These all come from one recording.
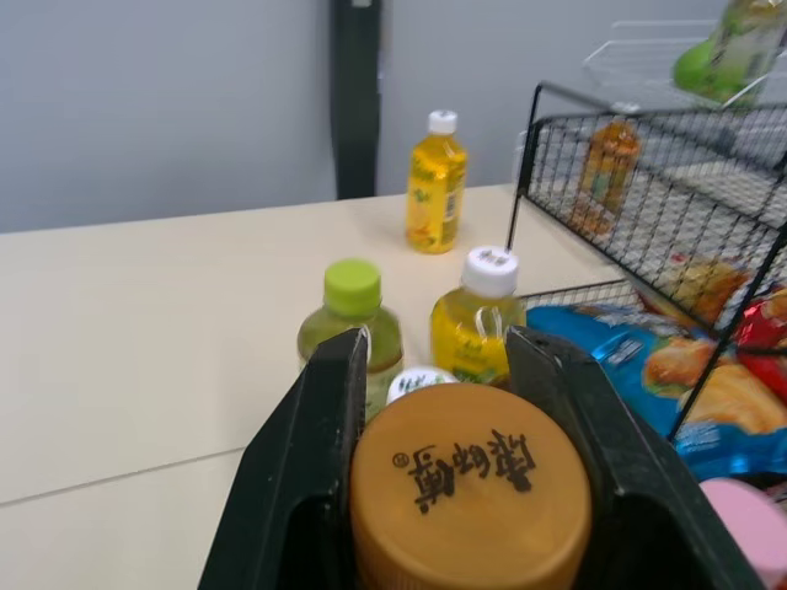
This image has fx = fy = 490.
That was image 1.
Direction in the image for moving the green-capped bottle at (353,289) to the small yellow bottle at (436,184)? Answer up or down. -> up
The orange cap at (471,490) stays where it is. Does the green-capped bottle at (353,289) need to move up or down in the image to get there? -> down
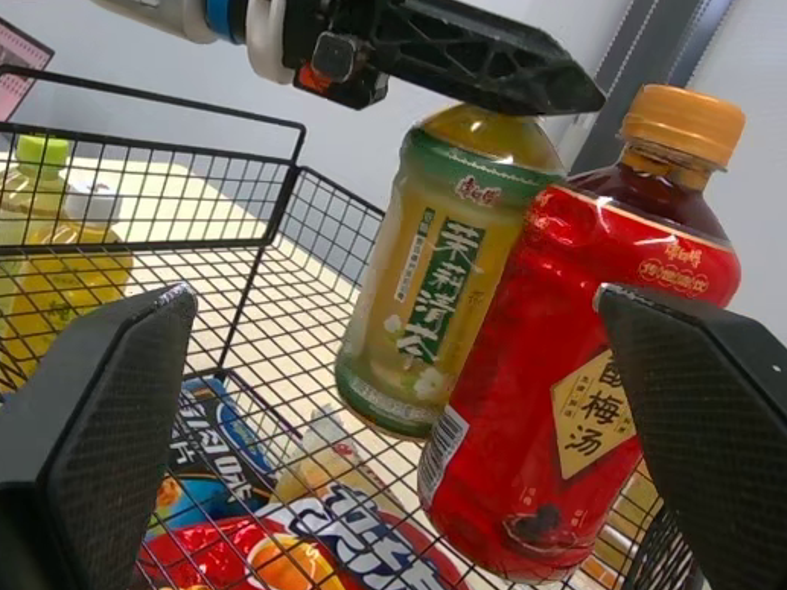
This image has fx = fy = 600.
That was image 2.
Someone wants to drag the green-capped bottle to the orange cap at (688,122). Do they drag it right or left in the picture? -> right
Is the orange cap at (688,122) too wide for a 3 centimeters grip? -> No
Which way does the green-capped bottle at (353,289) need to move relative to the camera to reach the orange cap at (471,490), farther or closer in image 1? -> closer
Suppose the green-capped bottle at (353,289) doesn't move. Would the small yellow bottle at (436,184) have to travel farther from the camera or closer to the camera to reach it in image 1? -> closer
